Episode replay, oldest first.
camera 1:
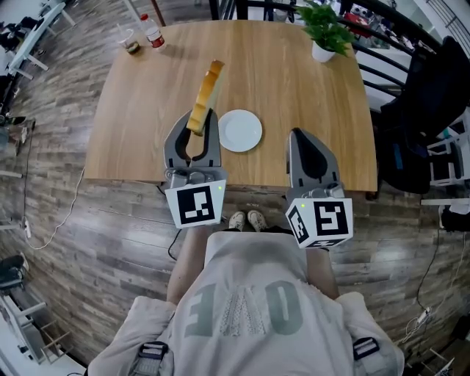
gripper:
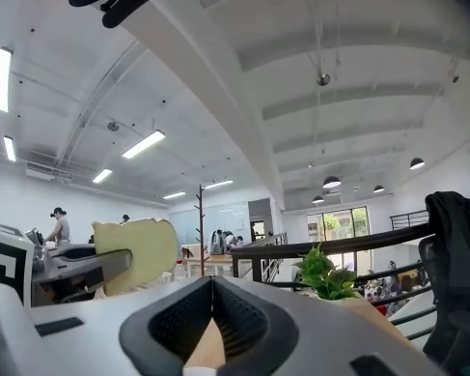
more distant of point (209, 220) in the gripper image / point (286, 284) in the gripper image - point (209, 220) in the gripper image
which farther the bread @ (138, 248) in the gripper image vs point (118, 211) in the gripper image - point (118, 211) in the gripper image
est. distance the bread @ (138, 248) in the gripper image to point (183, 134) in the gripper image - 4.14 metres
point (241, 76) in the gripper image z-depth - 2.42 metres
